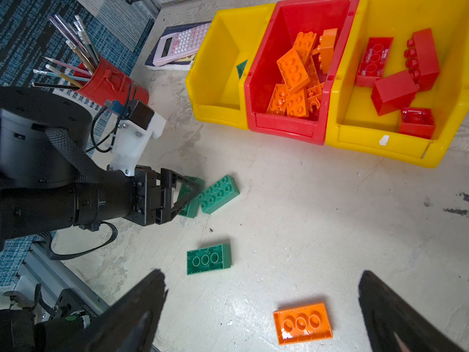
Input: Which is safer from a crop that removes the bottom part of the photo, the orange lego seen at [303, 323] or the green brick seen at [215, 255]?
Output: the green brick
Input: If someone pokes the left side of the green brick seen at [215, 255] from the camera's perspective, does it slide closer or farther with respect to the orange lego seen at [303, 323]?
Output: closer
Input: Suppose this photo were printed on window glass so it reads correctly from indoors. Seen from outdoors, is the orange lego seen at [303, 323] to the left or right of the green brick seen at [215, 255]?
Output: left
